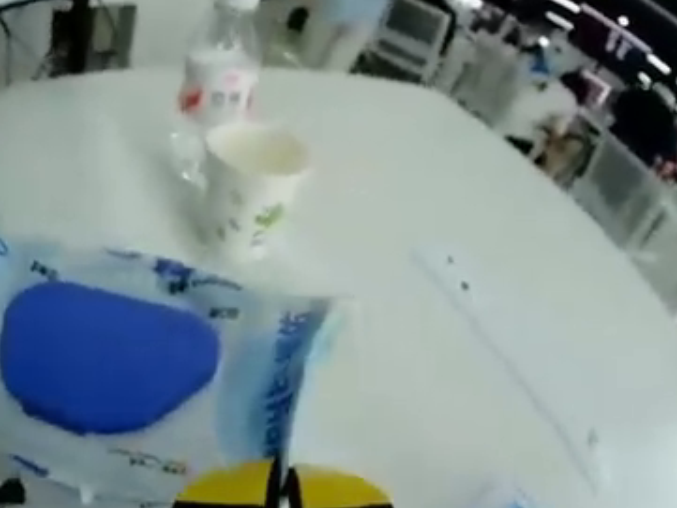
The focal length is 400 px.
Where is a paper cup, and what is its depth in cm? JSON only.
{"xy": [263, 186], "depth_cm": 24.1}
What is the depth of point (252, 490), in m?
0.087
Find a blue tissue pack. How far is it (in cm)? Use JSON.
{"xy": [96, 362], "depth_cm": 15.7}
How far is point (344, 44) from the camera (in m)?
2.103
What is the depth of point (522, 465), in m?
0.229
